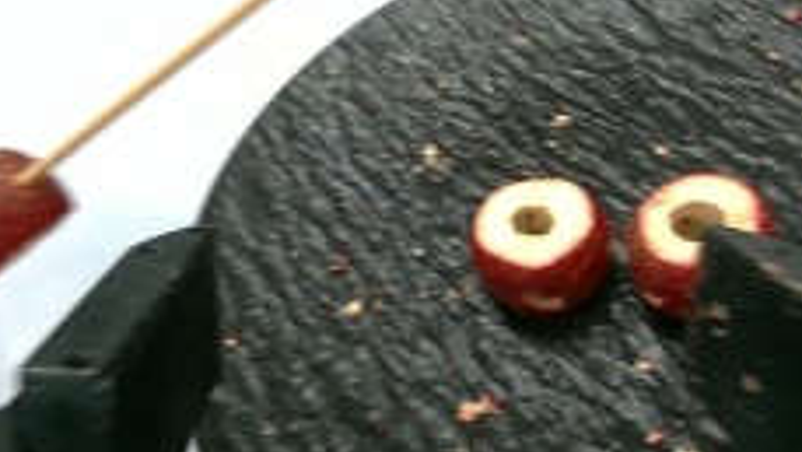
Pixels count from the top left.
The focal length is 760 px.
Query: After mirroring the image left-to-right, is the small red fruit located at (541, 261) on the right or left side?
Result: Left.
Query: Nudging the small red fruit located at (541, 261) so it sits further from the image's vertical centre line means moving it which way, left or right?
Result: Right.
